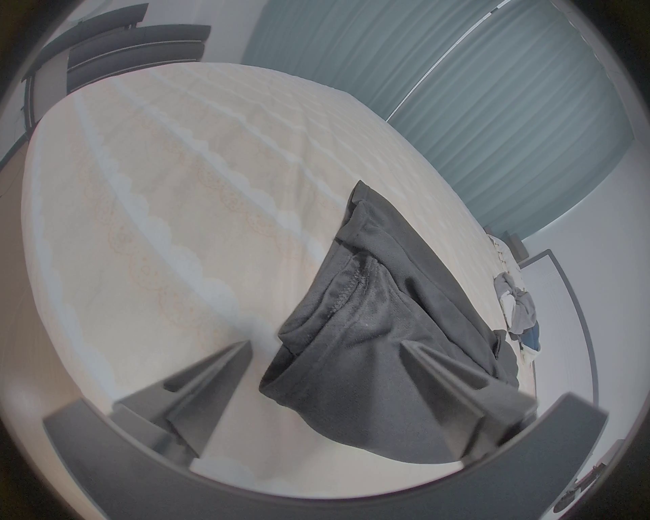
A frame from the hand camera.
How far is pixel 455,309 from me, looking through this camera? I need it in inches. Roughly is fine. 7
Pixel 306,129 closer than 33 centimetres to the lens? Yes.
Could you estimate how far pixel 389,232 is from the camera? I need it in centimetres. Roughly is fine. 19
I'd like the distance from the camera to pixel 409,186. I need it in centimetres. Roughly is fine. 36
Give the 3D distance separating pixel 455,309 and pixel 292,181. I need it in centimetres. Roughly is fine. 25
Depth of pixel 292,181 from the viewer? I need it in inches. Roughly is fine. 6
